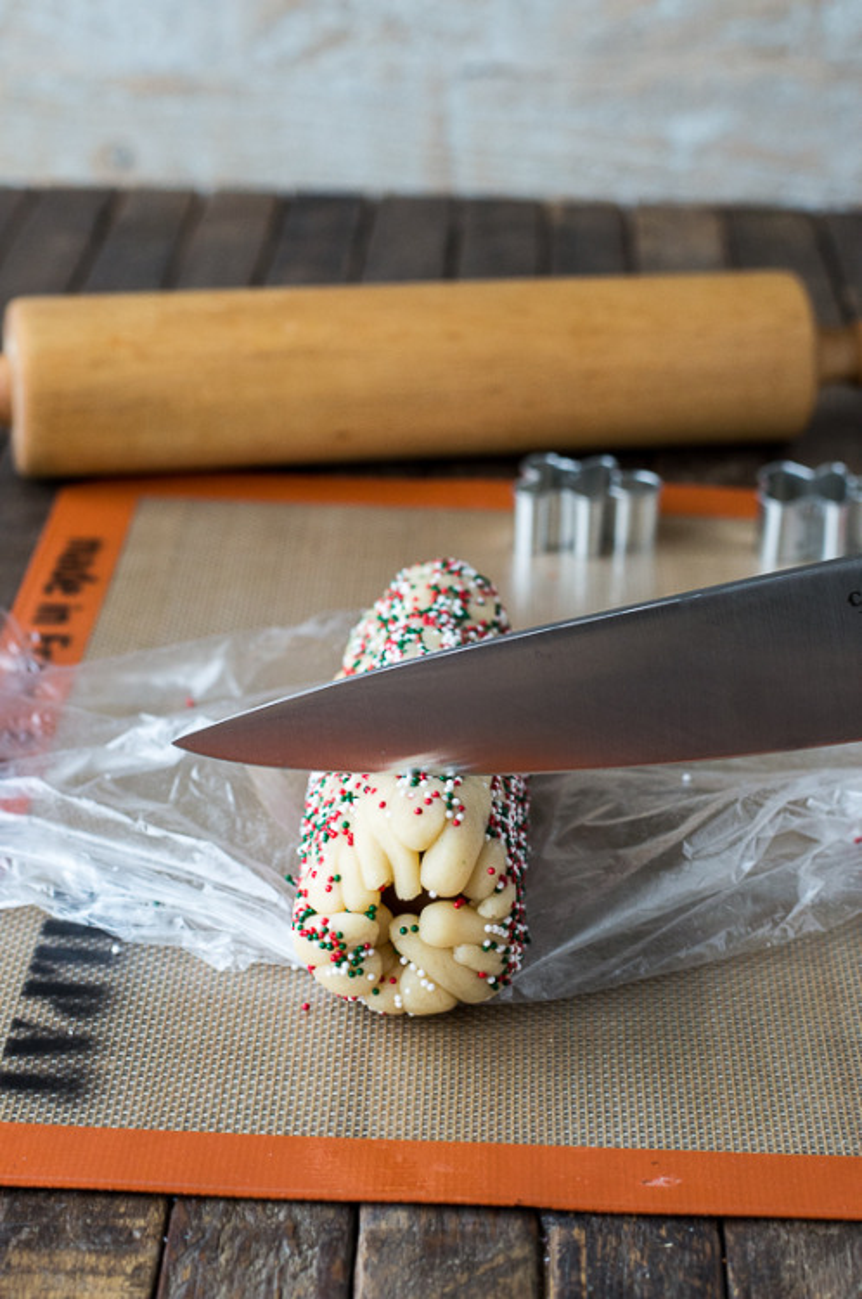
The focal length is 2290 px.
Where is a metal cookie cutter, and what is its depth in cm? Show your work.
Position in the image: (584, 506)
Opposite edges: (514, 504), (656, 510)
Span in the image = sqrt((656 - 514)^2 + (510 - 504)^2) = 142 px
True span ≈ 4.5 cm
Distance from the camera = focal length * true span / span in the image = 2290 * 4.5 / 142 = 72.6 cm
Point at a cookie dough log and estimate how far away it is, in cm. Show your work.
Position in the image: (414, 837)
Opposite edges: (400, 1014), (431, 563)
Span in the image = sqrt((431 - 400)^2 + (1014 - 563)^2) = 452 px
True span ≈ 10.9 cm
Distance from the camera = focal length * true span / span in the image = 2290 * 10.9 / 452 = 55.2 cm
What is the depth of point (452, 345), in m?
0.759
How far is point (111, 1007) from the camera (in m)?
0.571
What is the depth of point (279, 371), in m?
0.755
